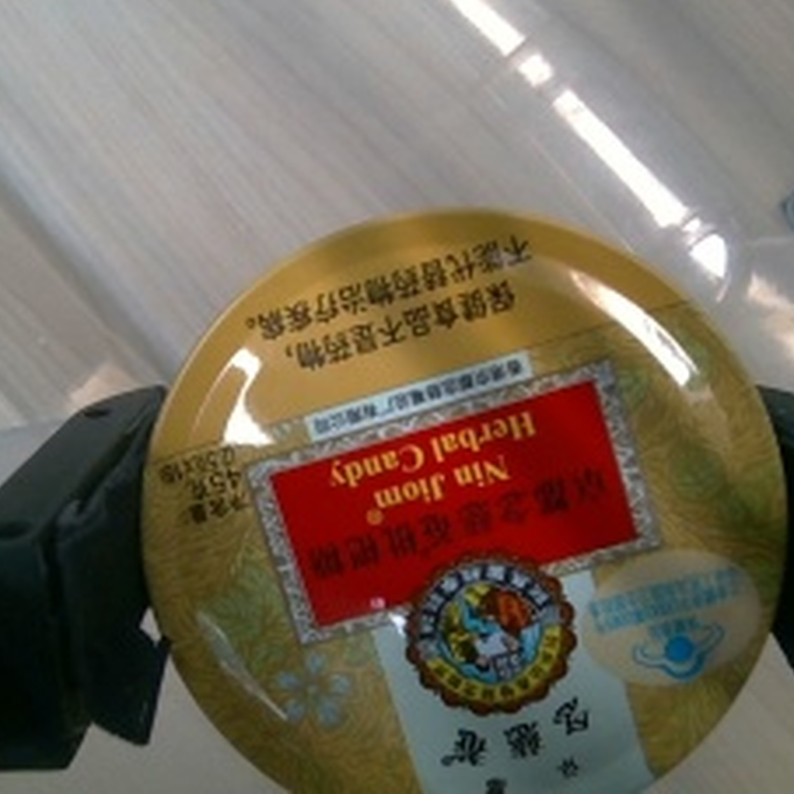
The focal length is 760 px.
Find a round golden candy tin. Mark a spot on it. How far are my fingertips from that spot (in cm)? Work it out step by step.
Where the fingertips would meet: pixel (440, 418), depth ≈ 11.2 cm
Round golden candy tin: pixel (466, 477), depth ≈ 7.5 cm
Ahead = object depth - fingertip depth = 7.5 - 11.2 = -3.7 cm
Right of the fingertips ≈ 0.0 cm
Down from the fingertips ≈ 0.4 cm
Straight-line distance = sqrt(ahead^2 + right^2 + down^2) = sqrt((-3.7)^2 + 0.0^2 + 0.4^2) = 3.7 cm
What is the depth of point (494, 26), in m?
0.156
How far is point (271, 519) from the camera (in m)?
0.076
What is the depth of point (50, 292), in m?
0.156
